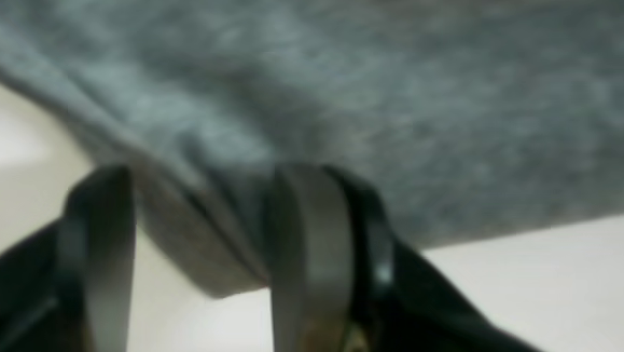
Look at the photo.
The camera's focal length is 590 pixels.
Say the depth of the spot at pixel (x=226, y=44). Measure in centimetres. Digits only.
11.8

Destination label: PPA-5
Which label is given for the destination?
The destination label is PPA-5.

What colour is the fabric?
Dark grey

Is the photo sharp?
No, the photo is quite blurry.

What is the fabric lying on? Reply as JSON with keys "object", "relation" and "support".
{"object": "fabric", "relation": "on", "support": "pale surface"}

